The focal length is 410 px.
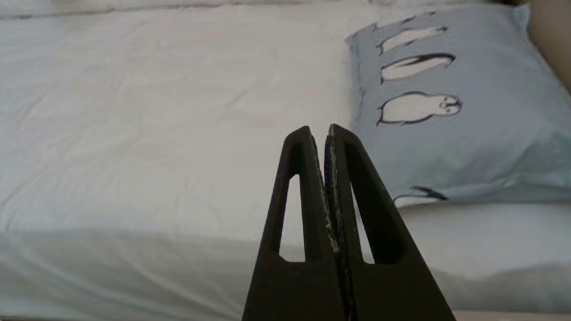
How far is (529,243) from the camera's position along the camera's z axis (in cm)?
57.2

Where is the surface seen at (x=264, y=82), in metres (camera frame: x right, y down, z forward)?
(-0.048, -0.178, 0.947)

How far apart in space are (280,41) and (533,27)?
0.694 m

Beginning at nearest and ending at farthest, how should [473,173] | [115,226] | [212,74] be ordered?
[473,173], [115,226], [212,74]

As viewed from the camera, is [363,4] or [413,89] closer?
[413,89]

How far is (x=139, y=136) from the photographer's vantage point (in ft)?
2.676

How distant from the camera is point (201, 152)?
0.759 meters

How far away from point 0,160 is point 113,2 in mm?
823

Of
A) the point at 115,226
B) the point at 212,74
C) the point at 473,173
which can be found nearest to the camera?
the point at 473,173

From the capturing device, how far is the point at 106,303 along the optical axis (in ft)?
2.391

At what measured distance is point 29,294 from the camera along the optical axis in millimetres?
758

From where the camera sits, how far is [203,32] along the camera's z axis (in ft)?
3.992

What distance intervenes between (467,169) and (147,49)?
93.0cm

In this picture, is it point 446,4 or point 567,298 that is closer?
point 567,298

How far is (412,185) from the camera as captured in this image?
1.800ft

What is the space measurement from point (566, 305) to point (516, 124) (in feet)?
0.915

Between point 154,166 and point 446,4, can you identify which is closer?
point 154,166

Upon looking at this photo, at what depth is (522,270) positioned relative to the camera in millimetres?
565

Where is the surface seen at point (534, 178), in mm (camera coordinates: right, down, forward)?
(325, 24, 531)

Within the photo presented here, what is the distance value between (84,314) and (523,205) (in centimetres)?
76.6

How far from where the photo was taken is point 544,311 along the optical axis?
58.5 cm

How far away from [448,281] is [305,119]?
1.287ft

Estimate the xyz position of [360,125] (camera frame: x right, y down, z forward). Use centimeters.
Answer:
(11.8, -5.5, 65.0)
